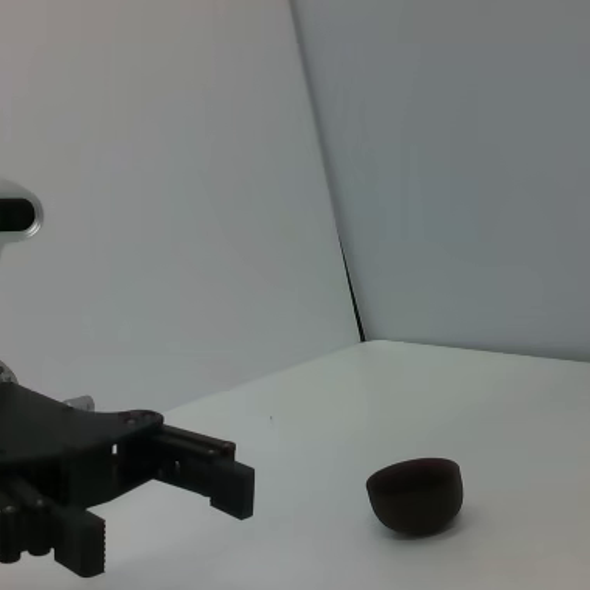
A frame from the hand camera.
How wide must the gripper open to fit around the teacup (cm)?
Approx. 4.9 centimeters.

